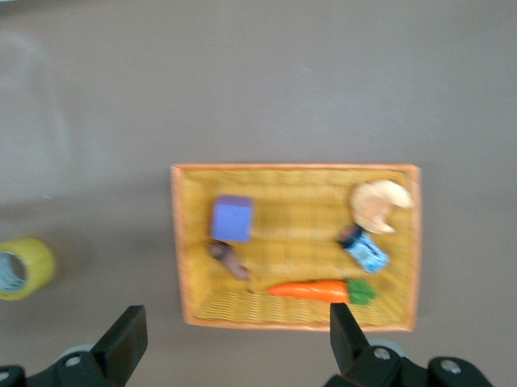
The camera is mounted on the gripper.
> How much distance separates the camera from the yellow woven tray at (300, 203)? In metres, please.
approx. 0.567m
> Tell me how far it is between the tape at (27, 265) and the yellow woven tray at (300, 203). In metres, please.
approx. 0.511m
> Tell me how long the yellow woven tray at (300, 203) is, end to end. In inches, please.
approx. 15.9in
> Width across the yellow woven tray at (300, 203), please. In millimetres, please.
approx. 285mm
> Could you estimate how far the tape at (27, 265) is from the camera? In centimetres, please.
approx. 56.5cm
